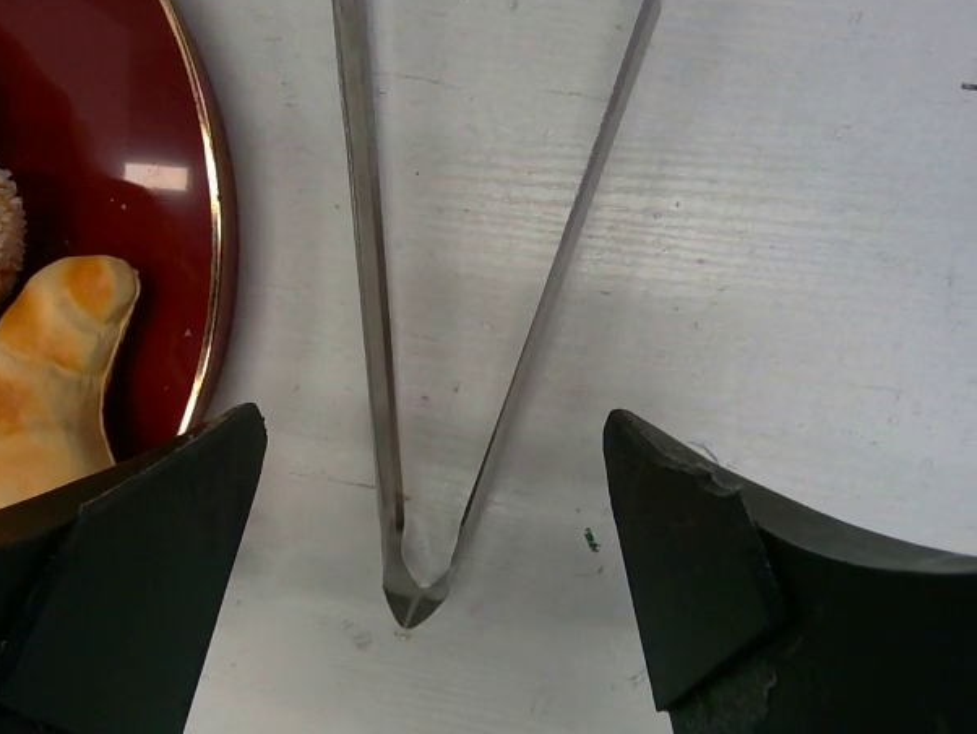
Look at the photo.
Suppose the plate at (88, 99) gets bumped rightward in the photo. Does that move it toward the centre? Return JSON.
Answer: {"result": "yes"}
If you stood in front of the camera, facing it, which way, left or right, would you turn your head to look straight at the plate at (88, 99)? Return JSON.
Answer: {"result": "right"}
